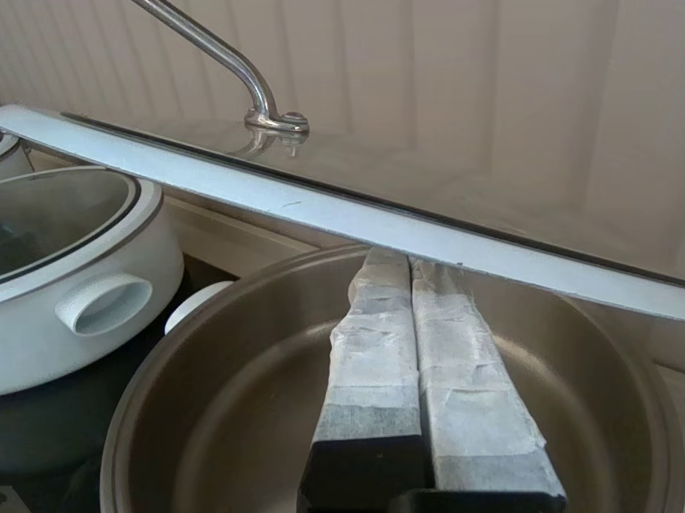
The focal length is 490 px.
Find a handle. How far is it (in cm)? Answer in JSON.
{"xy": [107, 299], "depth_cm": 47.6}
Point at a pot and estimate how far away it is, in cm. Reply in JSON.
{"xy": [33, 265], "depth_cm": 45.2}
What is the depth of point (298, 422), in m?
0.400
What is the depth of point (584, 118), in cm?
34.6
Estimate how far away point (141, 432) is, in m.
0.308
